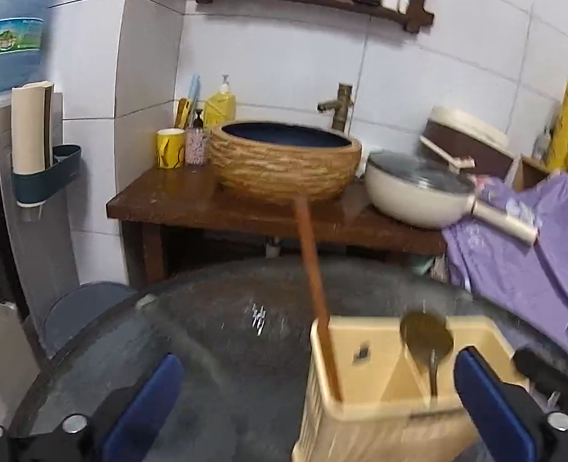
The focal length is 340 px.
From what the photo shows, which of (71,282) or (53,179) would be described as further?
(71,282)

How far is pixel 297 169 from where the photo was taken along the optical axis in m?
0.707

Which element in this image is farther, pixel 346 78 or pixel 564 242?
pixel 346 78

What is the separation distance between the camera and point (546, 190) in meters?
0.861

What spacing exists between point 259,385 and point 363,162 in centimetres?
90.4

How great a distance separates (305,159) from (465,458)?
1.972 feet

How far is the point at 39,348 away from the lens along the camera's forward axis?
0.658 m

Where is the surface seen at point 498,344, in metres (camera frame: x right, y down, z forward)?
(0.156, 0.082, 0.205)

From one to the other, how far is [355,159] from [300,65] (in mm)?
432

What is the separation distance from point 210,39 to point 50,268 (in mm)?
821

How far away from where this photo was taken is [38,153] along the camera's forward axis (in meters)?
0.517

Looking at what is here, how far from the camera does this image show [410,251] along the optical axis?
2.419 ft

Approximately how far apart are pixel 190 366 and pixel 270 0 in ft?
3.417

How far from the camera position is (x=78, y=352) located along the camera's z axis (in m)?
0.336

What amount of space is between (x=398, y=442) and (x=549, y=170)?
1.189 metres

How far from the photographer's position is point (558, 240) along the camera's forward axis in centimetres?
69.7

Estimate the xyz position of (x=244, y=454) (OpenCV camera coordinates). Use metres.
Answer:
(-0.041, 0.202, 0.263)

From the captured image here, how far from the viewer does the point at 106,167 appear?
0.742m

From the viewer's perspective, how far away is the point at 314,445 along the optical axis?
0.599 ft

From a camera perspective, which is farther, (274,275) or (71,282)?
(71,282)

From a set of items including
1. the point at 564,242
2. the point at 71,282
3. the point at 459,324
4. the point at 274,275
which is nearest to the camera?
the point at 459,324

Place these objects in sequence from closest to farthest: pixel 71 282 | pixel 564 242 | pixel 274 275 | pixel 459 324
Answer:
pixel 459 324, pixel 274 275, pixel 564 242, pixel 71 282

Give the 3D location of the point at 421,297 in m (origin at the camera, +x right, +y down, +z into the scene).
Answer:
(0.225, 0.108, 0.522)
